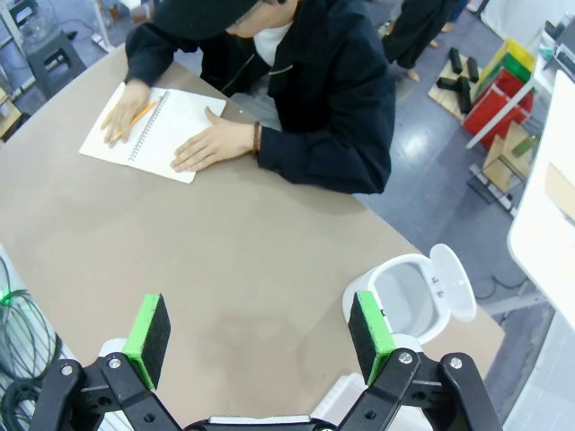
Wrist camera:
**Question:** If I drew a straight line from the surface at (x=143, y=261) to the small white bin at (x=410, y=296), how long would it be (centimetres)?
**Answer:** 48.3 centimetres

**Question:** Need to know the nearer one: the surface at (x=143, y=261) or the open spiral notebook at (x=166, y=127).
**Answer:** the surface at (x=143, y=261)

**Question:** Camera distance of the small white bin at (x=410, y=296) (centimetres)?
**Answer:** 54.9 centimetres

**Question:** which of the surface at (x=315, y=310) and the surface at (x=281, y=127) does the camera see from farther away
**Answer:** the surface at (x=281, y=127)

**Question:** What's the z-distance of the surface at (x=38, y=376) from the camera (centimetres)?
**Answer:** 54.7 centimetres

**Question:** The surface at (x=470, y=44) further away than the surface at (x=243, y=100)? (Y/N)
**Answer:** Y

**Question:** Tell me the distance from the camera to the surface at (x=339, y=279). Use centimetres.
**Answer:** 58.0 centimetres

